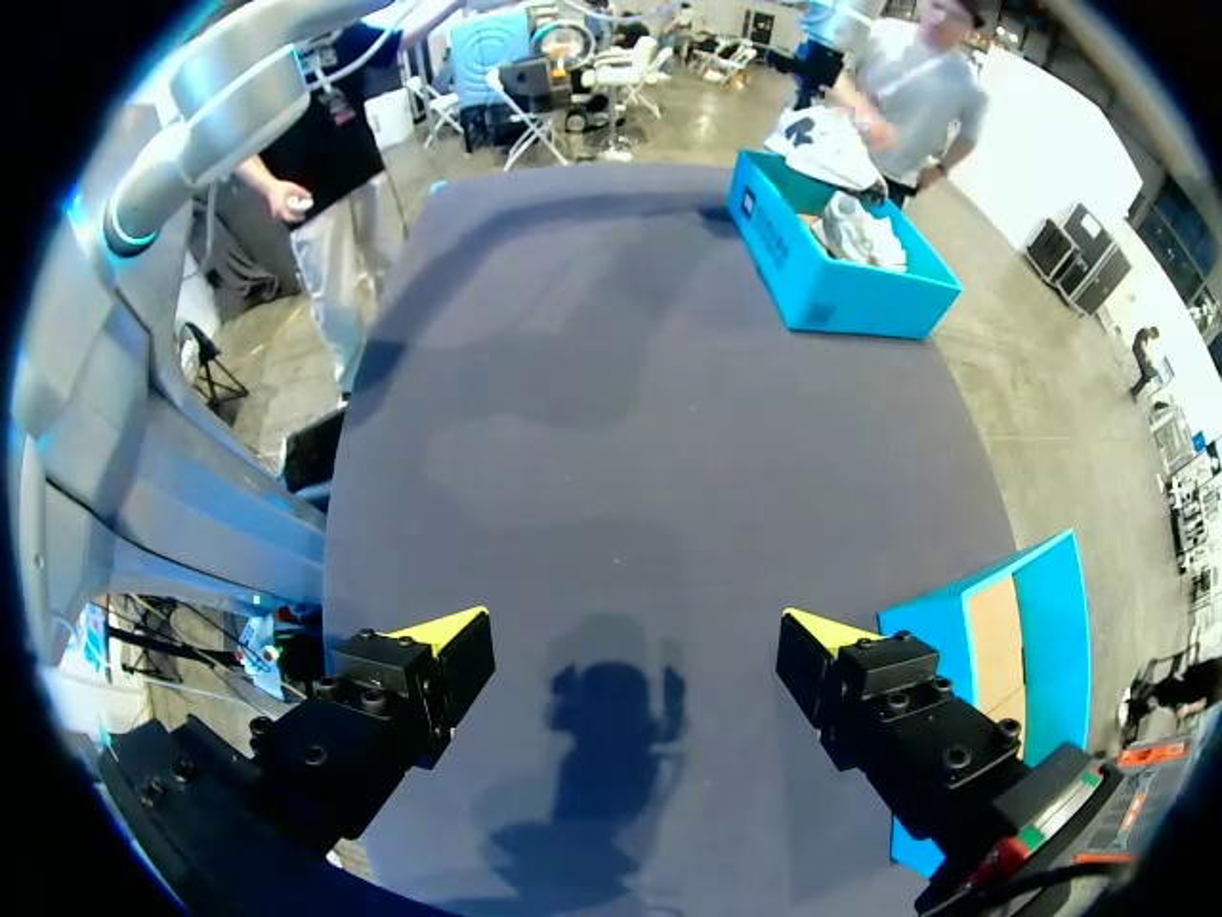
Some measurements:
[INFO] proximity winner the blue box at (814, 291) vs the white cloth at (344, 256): blue box
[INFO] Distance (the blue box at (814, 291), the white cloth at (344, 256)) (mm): 1223
